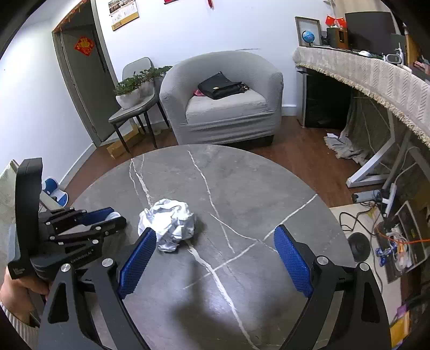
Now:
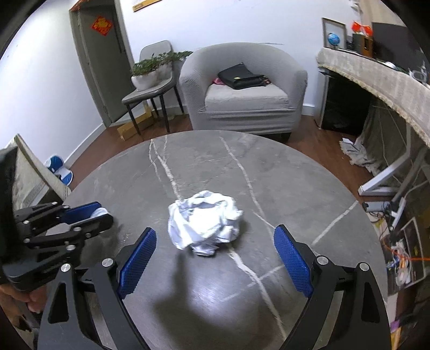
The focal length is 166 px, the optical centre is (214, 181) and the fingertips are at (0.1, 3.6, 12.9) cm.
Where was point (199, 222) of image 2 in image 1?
[157, 223]
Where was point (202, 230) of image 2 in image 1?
[160, 230]
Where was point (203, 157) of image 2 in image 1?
[172, 170]
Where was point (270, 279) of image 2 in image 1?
[223, 270]
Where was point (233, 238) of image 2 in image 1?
[189, 236]
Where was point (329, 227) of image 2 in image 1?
[282, 222]
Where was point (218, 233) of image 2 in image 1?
[172, 231]
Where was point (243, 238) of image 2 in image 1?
[201, 236]
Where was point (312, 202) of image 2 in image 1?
[267, 200]
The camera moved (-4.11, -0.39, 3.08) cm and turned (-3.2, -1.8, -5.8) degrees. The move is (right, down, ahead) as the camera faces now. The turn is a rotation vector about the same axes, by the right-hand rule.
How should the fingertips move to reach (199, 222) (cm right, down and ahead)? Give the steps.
In image 1: (157, 223)
Lens distortion: too large to triangulate
Depth ≈ 12.0 cm
Right of the camera = (x - centre x) * depth / focal length = (199 - 214) * 12.0 / 166 = -1.1 cm
Down from the camera = (y - centre y) * depth / focal length = (222 - 181) * 12.0 / 166 = 3.0 cm
From the fingertips = (right, down, depth) - fingertips = (-1.1, 3.0, 12.0) - (0.1, 3.6, 12.9) = (-1.2, -0.6, -0.9) cm
If I closed now, would that point be between the fingertips? yes
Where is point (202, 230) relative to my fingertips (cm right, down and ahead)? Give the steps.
In image 1: (160, 230)
Lens distortion: too large to triangulate
Depth ≈ 11.5 cm
Right of the camera = (x - centre x) * depth / focal length = (202 - 214) * 11.5 / 166 = -0.8 cm
Down from the camera = (y - centre y) * depth / focal length = (230 - 181) * 11.5 / 166 = 3.4 cm
From the fingertips = (right, down, depth) - fingertips = (-0.8, 3.4, 11.5) - (0.1, 3.6, 12.9) = (-0.9, -0.2, -1.4) cm
If I closed now, would that point be between the fingertips? yes
